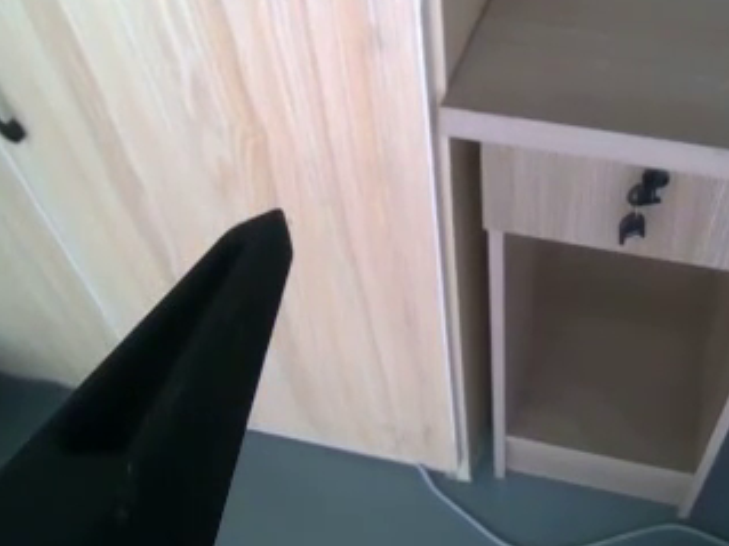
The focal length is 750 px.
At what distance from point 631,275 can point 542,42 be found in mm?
609

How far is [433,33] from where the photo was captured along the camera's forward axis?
0.557 meters

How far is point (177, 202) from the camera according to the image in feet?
2.559

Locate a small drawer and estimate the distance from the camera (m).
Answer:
(638, 213), 0.587 m

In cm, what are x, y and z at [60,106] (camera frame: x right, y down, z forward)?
(-26.6, -15.0, 72.8)

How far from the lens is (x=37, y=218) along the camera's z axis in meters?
0.876

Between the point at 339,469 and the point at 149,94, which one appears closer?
the point at 149,94

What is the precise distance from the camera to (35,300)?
102.4 cm

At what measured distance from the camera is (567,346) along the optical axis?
3.531 feet

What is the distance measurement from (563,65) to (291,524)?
772mm

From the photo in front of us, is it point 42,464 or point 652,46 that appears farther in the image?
point 652,46

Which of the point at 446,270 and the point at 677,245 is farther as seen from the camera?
the point at 446,270

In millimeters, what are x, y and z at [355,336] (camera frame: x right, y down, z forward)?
(-7, 73, 861)

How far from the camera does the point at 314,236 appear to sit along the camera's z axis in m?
0.751

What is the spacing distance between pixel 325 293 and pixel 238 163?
0.579ft

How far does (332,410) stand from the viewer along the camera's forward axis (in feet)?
3.282

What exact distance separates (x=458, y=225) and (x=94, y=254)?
425 mm

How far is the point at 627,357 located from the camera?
1053 millimetres
